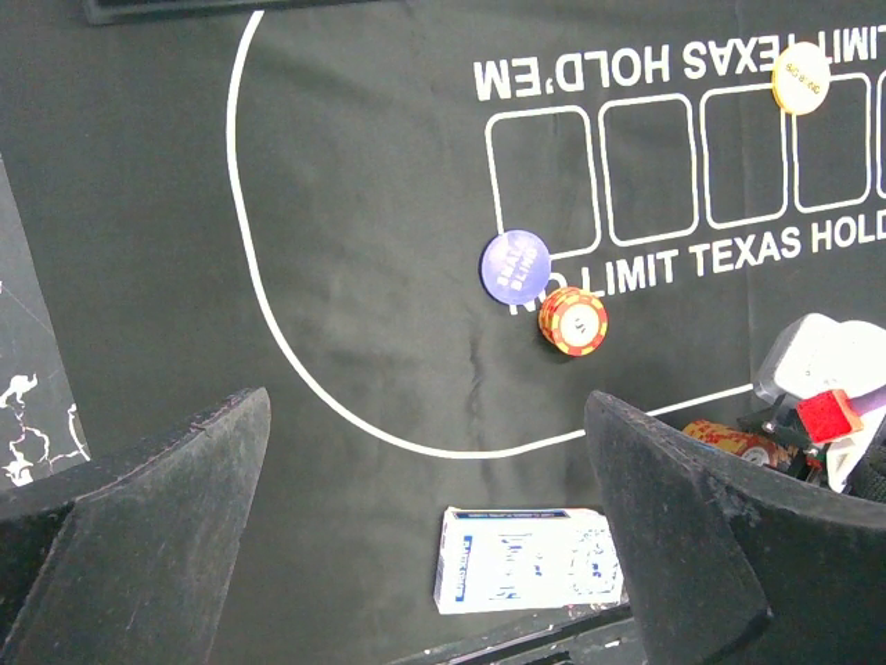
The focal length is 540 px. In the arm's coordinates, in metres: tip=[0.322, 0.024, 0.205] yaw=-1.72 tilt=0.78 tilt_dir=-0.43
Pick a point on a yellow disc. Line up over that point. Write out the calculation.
Yellow disc: at (800, 72)
Where the gripper would land: (347, 327)
Offset right in the image ≈ 0.320 m
Offset up in the image ≈ 0.176 m
Image right, in the arm's axes = (cos(yaw), sin(yaw)) = (cos(-1.72), sin(-1.72)) = (-0.149, -0.989)
Image up, in the arm's axes = (-sin(yaw), cos(yaw)) = (0.989, -0.149)
Move = offset right × image right + offset up × image up = 0.320 × (-0.149, -0.989) + 0.176 × (0.989, -0.149) = (0.126, -0.343) m
New position = tip + move = (0.322, 0.024) + (0.126, -0.343) = (0.448, -0.319) m
Length of the move = √(0.126² + (-0.343)²) = 0.365 m
Lined up already (within 0.02 m)? 0.365 ≥ 0.02, so no
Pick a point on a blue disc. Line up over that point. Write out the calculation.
Blue disc: at (515, 266)
Where the gripper would land: (347, 327)
Offset right in the image ≈ 0.108 m
Offset up in the image ≈ 0.037 m
Image right, in the arm's axes = (cos(yaw), sin(yaw)) = (cos(-1.72), sin(-1.72)) = (-0.149, -0.989)
Image up, in the arm's axes = (-sin(yaw), cos(yaw)) = (0.989, -0.149)
Move = offset right × image right + offset up × image up = 0.108 × (-0.149, -0.989) + 0.037 × (0.989, -0.149) = (0.021, -0.112) m
New position = tip + move = (0.322, 0.024) + (0.021, -0.112) = (0.343, -0.088) m
Length of the move = √(0.021² + (-0.112)²) = 0.114 m
Lined up already (within 0.02 m)? 0.114 ≥ 0.02, so no
